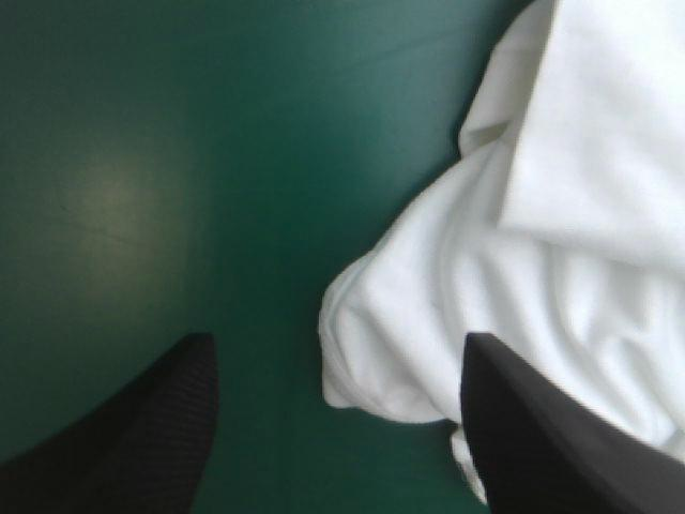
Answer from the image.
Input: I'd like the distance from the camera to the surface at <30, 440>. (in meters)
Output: It's 0.194 m away.
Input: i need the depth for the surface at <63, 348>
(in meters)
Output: Depth: 0.186 m.
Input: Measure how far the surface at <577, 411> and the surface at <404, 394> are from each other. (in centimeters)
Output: About 10.2 cm, straight-line.
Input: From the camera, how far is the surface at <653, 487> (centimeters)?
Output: About 6.3 cm.
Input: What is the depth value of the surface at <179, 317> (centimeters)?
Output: Approximately 18.1 cm.
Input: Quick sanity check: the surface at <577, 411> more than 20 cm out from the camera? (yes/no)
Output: no
